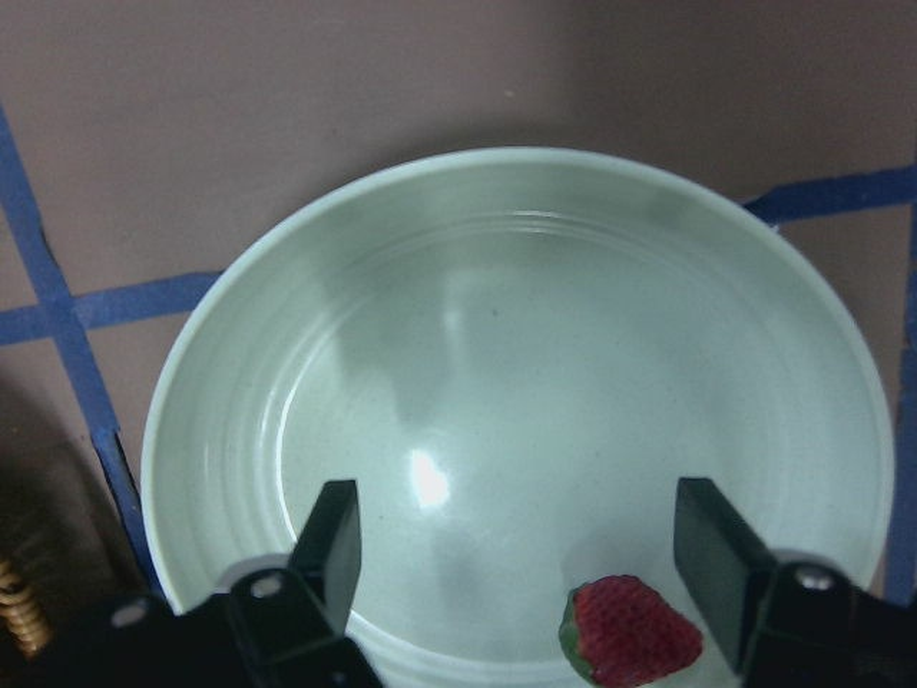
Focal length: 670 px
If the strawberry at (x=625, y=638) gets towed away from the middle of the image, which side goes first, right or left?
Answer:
right
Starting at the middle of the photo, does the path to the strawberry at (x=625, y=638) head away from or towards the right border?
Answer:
towards
